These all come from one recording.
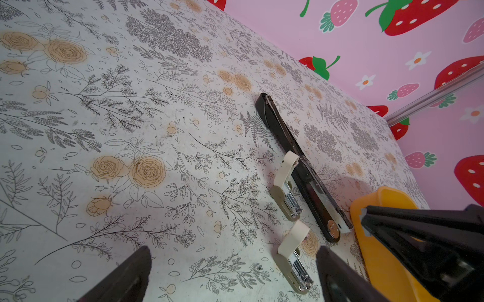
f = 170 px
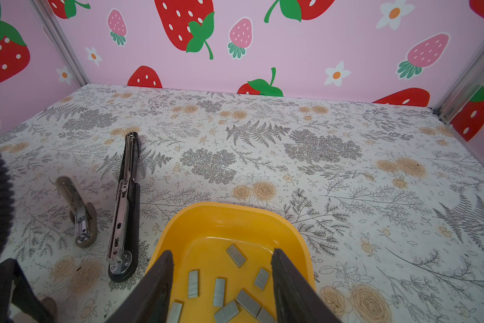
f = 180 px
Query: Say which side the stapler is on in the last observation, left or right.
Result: left
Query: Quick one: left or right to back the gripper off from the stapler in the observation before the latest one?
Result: left
